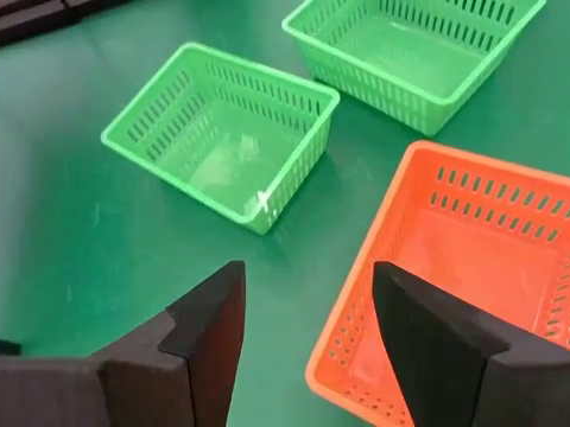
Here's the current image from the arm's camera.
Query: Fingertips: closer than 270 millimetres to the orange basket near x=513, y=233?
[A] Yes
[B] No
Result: [A]
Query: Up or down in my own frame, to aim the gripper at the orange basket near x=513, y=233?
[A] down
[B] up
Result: [A]
